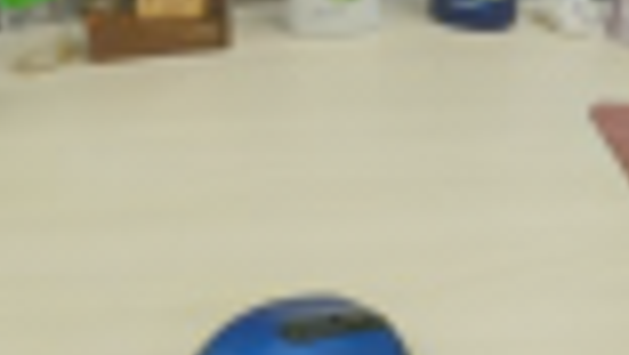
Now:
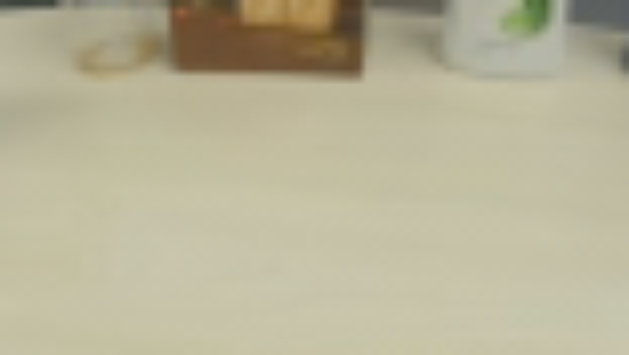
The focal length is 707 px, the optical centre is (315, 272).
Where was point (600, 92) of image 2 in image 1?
[411, 36]
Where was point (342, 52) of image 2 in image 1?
[214, 31]
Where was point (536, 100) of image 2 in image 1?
[360, 47]
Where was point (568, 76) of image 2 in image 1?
[384, 28]
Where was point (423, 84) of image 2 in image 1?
[275, 47]
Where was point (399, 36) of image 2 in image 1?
[255, 17]
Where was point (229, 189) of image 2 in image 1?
[147, 126]
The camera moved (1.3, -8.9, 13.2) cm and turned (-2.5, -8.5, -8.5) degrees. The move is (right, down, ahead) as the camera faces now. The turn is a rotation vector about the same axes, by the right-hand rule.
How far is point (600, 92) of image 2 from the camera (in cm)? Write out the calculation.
Match in image 1: (411, 36)
Lens distortion: too large to triangulate
Estimated depth ≈ 40.2 cm
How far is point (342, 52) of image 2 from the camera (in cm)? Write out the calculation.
Match in image 1: (214, 31)
Lens distortion: too large to triangulate
Estimated depth ≈ 40.2 cm
